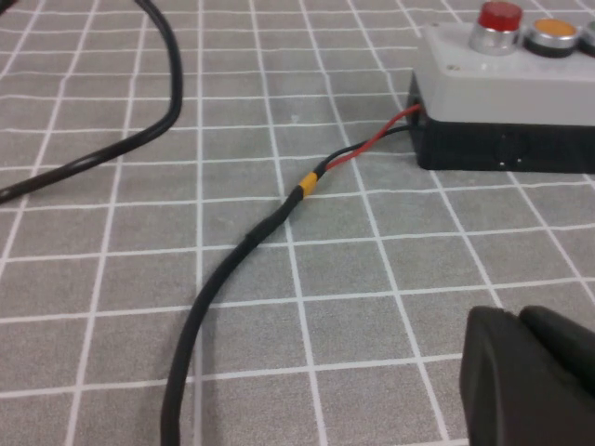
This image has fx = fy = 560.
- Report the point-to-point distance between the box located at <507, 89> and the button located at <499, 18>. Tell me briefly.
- They're about 4 cm apart.
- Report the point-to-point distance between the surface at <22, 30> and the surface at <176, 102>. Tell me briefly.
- They're about 25 cm apart.
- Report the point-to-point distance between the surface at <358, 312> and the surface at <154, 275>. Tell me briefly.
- They're about 10 cm apart.
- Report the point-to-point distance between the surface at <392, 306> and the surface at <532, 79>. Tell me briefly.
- They're about 15 cm apart.
